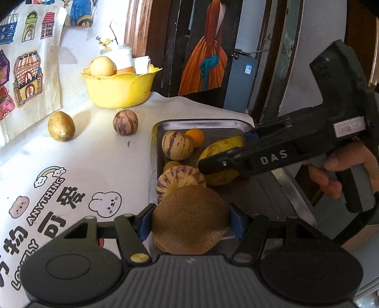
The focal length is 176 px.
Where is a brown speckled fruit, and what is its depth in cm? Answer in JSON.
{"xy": [190, 218], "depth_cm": 11.0}
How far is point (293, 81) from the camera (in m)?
1.149
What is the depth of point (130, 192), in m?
0.201
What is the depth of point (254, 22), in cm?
157.1
